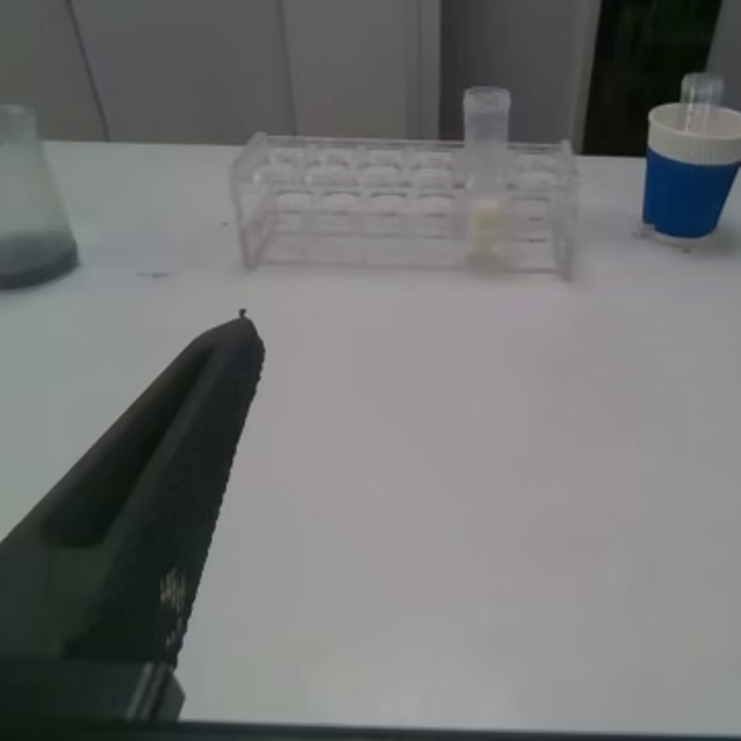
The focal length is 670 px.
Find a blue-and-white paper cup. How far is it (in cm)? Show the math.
Pixel: (696, 155)
Opposite edges: (694, 237), (702, 126)
Span in the image = sqrt((702 - 694)^2 + (237 - 126)^2) = 111 px
Real span: about 8.6 cm
Depth = focal length * real span / span in the image = 670 * 8.6 / 111 = 51.9 cm
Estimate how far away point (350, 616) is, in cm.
27.7
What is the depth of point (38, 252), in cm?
45.2
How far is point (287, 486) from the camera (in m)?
0.329
